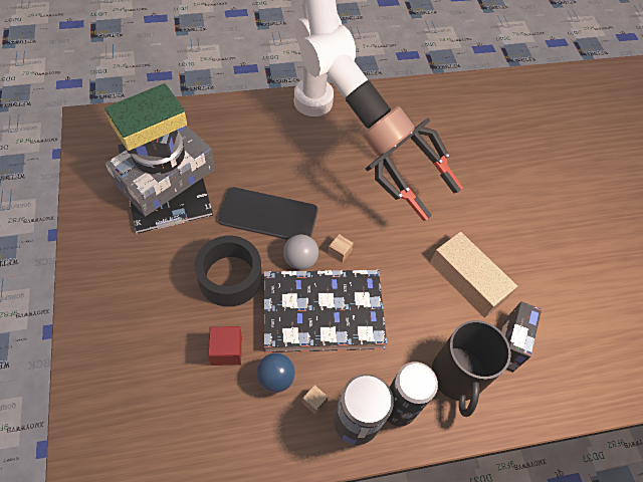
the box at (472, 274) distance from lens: 0.900 m.
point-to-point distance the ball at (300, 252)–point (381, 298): 0.145 m.
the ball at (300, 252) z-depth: 0.893 m.
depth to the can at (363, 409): 0.709 m.
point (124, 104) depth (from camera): 0.858 m.
